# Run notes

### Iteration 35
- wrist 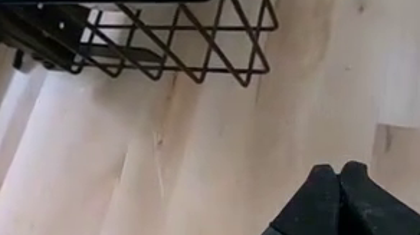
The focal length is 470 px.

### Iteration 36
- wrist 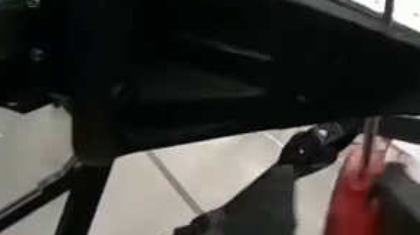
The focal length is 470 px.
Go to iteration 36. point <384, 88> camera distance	99 mm
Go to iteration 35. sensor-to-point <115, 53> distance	373 mm

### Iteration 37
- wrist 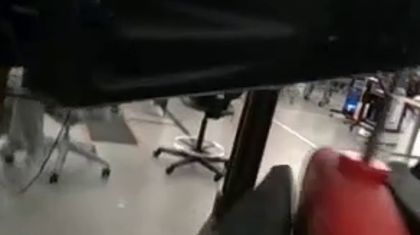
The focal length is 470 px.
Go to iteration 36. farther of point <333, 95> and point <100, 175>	point <100, 175>
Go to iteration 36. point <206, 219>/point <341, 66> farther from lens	point <206, 219>
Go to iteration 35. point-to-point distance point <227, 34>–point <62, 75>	138 mm
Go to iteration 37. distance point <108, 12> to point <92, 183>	3139 mm
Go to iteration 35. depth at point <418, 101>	310 mm
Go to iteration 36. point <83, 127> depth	108 mm
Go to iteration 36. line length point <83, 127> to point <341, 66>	58 mm
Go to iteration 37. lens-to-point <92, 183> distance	3116 mm
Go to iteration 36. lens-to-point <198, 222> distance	885 mm
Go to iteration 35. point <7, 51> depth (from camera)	425 mm
